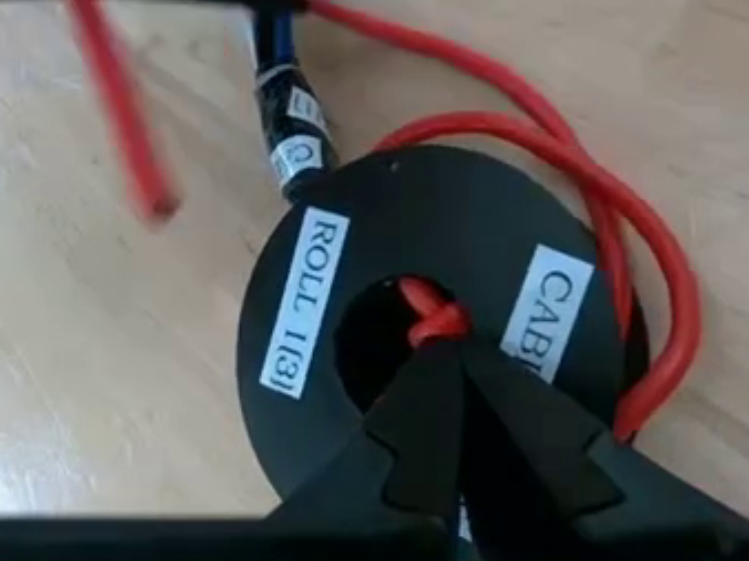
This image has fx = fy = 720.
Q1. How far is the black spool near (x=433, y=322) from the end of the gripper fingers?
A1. 0.8cm

